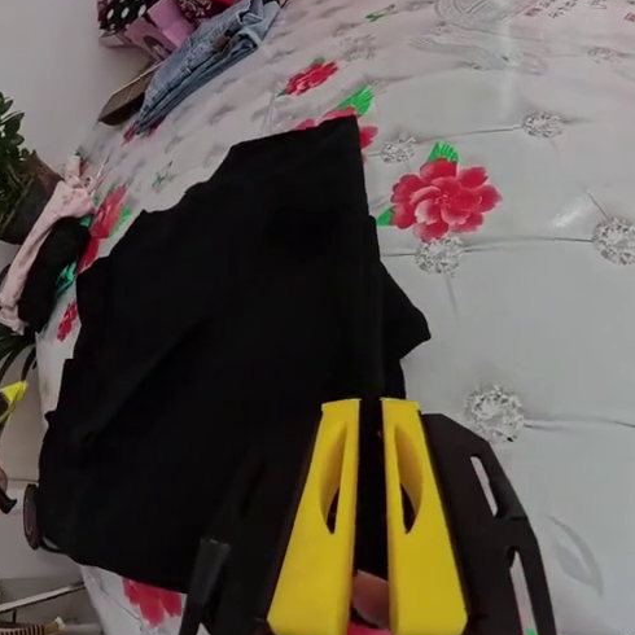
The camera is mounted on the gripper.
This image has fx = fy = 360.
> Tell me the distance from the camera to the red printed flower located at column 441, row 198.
Roughly 26.1 centimeters.
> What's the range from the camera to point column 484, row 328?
Roughly 20.5 centimeters.
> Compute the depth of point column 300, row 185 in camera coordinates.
Roughly 30.6 centimeters.
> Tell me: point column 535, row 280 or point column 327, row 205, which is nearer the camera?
Point column 535, row 280.
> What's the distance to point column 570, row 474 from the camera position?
Roughly 14.5 centimeters.
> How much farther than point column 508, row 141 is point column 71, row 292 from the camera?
Roughly 40.2 centimeters.
